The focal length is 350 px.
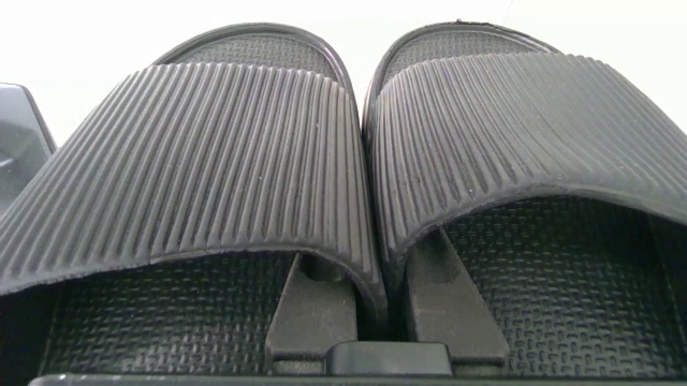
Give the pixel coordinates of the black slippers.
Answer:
(247,150)

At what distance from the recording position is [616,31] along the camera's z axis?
0.361 m
